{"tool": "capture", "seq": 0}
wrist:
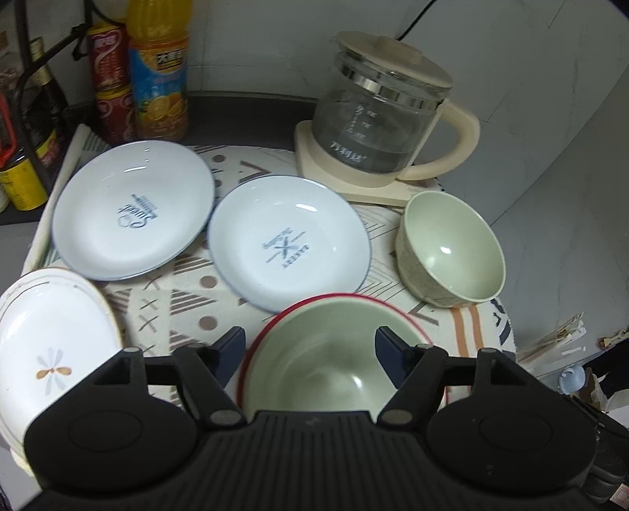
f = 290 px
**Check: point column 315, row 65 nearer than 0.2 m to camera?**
no

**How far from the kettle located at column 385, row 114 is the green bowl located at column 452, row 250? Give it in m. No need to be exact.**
0.20 m

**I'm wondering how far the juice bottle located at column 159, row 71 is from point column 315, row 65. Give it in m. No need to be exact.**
0.24 m

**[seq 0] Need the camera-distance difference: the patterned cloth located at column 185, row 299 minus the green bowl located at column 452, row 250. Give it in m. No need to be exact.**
-0.10 m

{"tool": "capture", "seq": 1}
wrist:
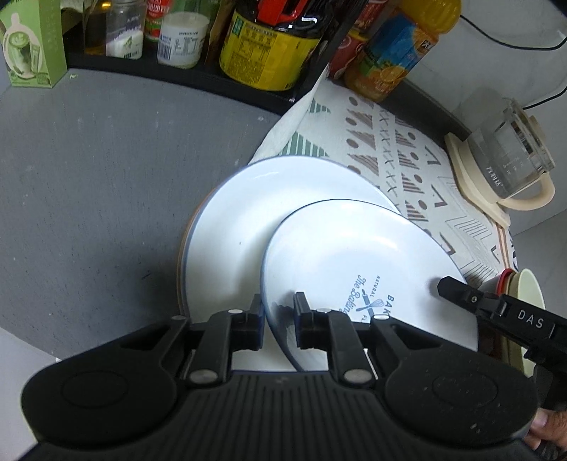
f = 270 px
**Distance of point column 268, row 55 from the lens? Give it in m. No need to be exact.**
0.22 m

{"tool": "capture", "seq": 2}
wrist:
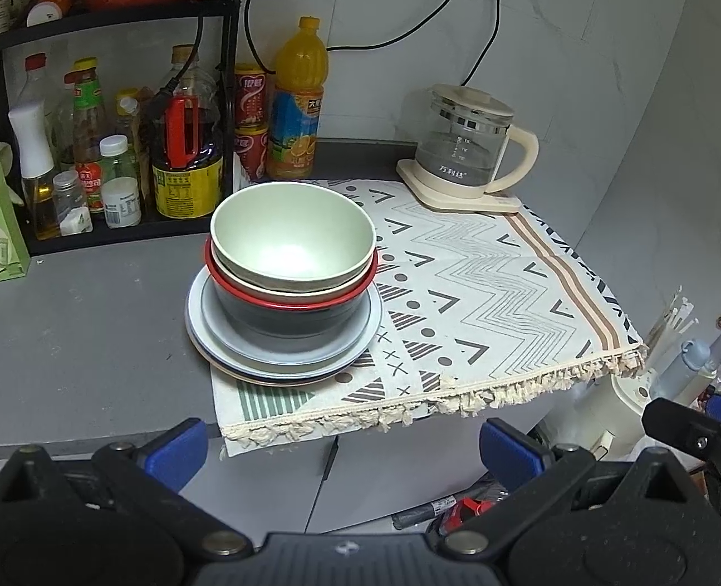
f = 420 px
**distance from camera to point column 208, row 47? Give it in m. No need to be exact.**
0.54 m

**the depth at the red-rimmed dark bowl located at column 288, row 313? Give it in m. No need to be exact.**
0.34 m

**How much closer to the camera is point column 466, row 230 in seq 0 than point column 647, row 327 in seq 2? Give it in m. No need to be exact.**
0.70 m

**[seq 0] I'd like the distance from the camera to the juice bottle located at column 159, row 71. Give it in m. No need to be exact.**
0.26 m

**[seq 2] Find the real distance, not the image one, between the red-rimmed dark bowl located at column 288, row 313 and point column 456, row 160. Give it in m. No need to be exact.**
0.46 m

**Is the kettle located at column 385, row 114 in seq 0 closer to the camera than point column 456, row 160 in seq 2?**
yes

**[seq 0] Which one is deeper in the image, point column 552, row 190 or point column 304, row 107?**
point column 552, row 190

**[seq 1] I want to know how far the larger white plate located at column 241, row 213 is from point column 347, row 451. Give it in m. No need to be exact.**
0.16 m

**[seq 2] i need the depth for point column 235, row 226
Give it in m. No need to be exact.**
0.39 m

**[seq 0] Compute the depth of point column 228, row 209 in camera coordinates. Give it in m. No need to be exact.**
0.31 m

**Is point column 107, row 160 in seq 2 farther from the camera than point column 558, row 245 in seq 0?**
no

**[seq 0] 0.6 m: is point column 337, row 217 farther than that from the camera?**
no

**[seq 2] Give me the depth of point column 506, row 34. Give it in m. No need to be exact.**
0.69 m

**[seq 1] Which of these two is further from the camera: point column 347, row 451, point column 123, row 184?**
point column 123, row 184

